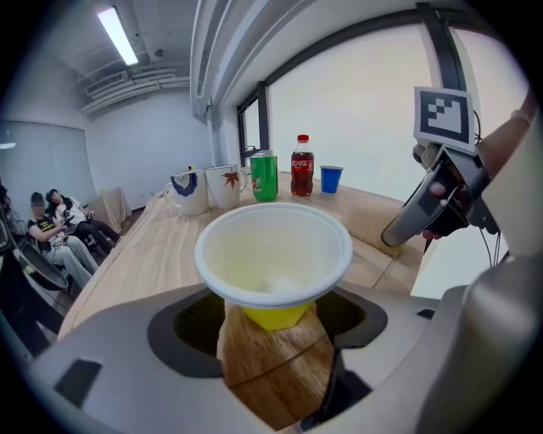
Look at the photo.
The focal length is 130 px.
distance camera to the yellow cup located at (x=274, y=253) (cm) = 9.2
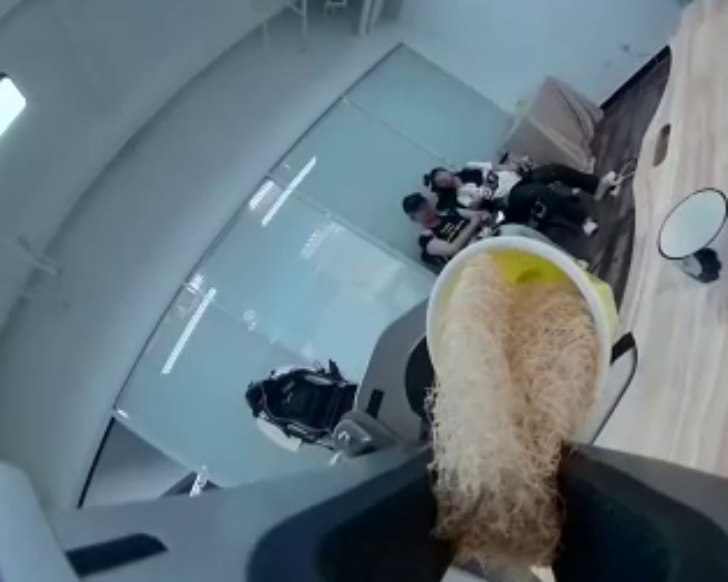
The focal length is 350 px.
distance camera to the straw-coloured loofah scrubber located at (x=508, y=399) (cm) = 9.0
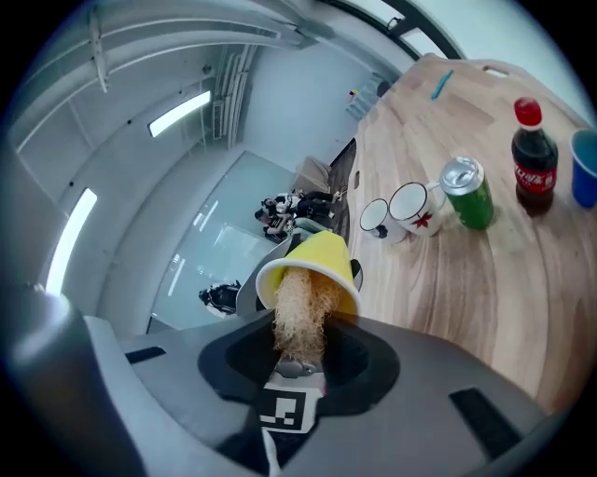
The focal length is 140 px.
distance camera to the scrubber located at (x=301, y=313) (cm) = 8.7
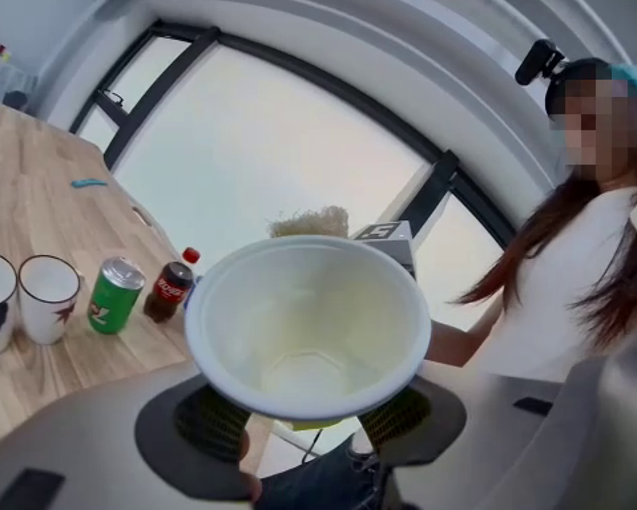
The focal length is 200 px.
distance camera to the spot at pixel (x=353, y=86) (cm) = 83.7
